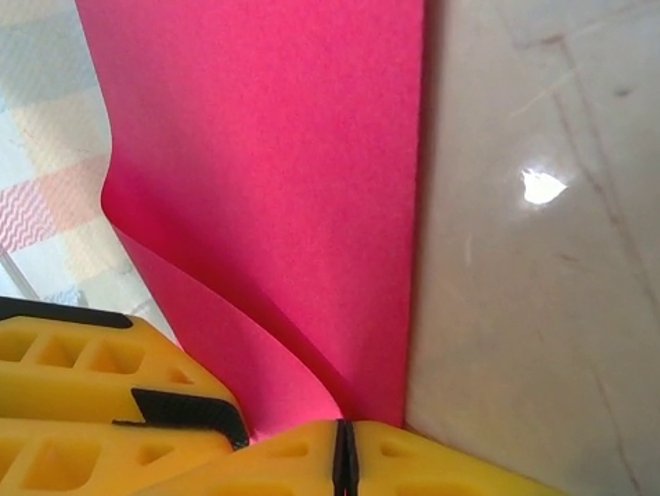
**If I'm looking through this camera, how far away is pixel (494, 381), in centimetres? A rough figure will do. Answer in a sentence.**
Pixel (494, 381) appears at a camera distance of 6cm.

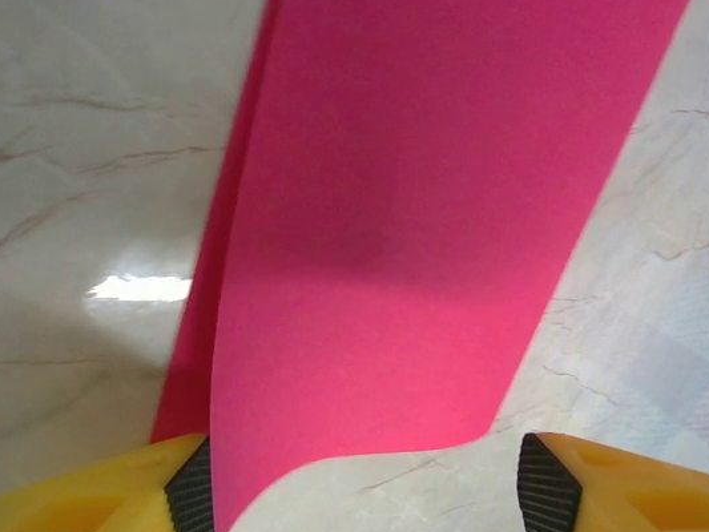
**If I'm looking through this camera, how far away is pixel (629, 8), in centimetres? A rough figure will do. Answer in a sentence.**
Pixel (629, 8) appears at a camera distance of 11cm.

